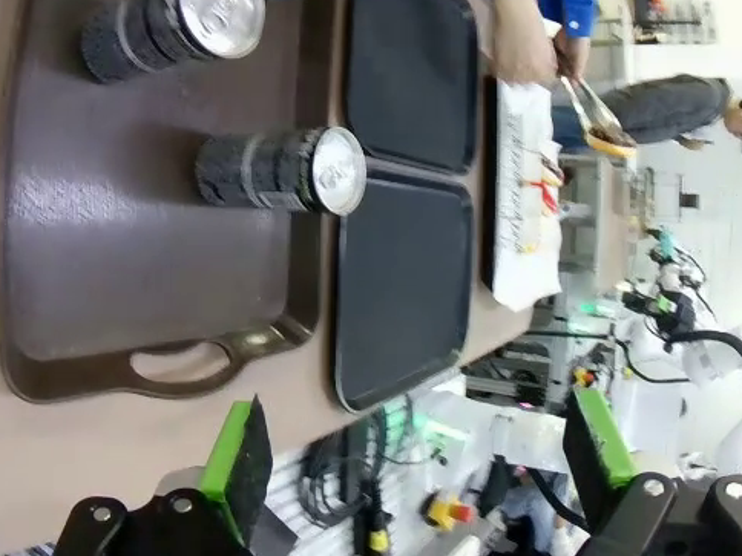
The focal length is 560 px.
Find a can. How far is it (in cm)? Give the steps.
Position in the image: (307, 169)
Endpoints: (280, 134), (280, 209)
Size in pixels = 209 - 134 = 75 px
Real size ≈ 4.6 cm
Distance = focal length · real size / size in pixels = 560 · 4.6 / 75 = 34.3 cm
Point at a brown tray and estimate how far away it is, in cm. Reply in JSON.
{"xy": [118, 265], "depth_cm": 32.8}
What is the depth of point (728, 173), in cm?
406.2
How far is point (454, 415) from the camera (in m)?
1.071
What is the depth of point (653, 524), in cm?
7.9
